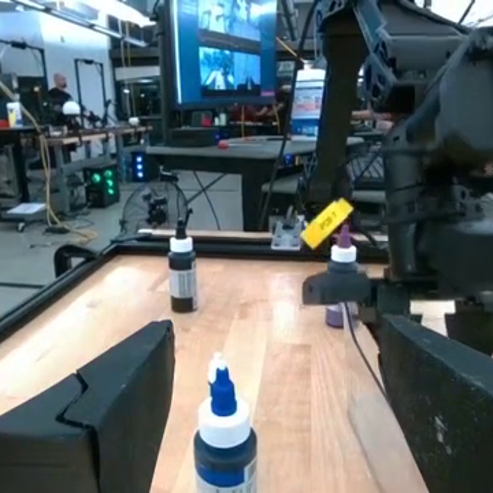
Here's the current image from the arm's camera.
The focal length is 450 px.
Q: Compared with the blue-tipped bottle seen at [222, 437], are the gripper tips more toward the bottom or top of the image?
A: The gripper tips are nearer the top of the image than the blue-tipped bottle seen at [222, 437].
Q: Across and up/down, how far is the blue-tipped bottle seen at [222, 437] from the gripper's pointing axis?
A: The gripper should go 1.6 centimetres to the left and 11.2 centimetres down.
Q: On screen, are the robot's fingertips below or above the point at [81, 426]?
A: The robot's fingertips appear above the point at [81, 426] in the frame.
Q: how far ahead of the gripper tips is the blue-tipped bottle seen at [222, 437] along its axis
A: 8.4 centimetres more.
